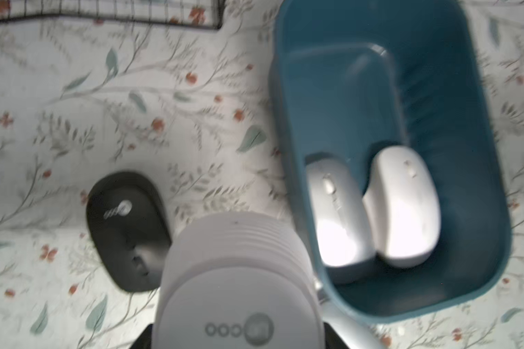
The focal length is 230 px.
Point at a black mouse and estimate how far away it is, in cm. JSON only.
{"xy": [126, 230], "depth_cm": 18.0}
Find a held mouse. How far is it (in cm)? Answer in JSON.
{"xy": [239, 319], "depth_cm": 6.7}
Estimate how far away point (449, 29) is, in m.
0.19
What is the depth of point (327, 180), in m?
0.20
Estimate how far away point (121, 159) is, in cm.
21.1
